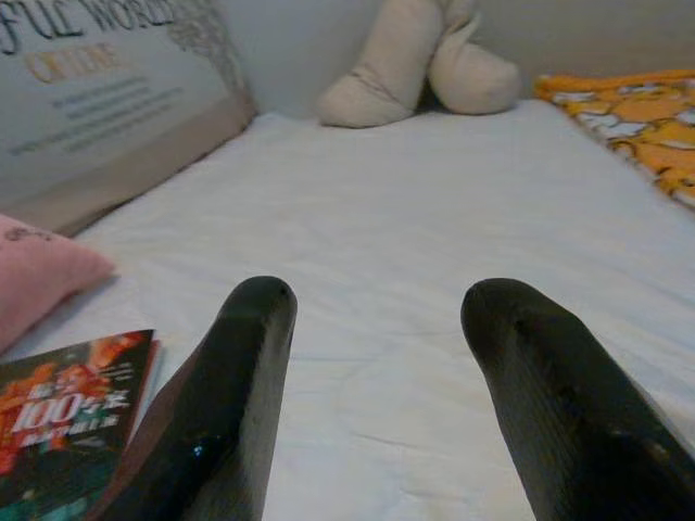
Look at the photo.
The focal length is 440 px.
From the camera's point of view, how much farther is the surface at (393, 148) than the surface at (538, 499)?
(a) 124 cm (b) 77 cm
(b) 77 cm
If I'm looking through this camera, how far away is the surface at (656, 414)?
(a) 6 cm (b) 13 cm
(a) 6 cm
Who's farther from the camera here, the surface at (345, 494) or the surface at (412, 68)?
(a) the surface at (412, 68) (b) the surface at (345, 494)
(a) the surface at (412, 68)
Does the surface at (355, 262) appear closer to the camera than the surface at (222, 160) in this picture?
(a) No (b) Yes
(b) Yes
